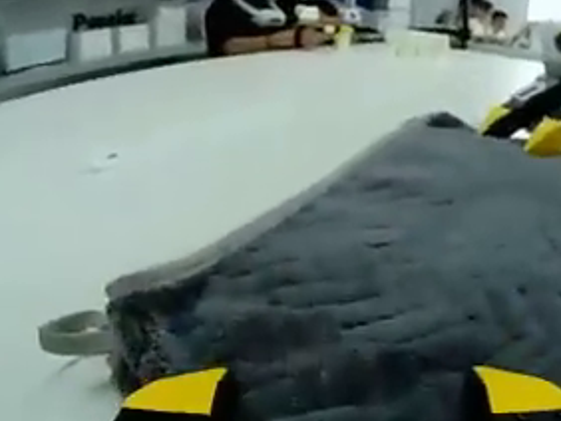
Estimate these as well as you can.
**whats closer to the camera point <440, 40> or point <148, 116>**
point <148, 116>

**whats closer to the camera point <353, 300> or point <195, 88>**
point <353, 300>

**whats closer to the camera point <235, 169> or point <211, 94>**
point <235, 169>

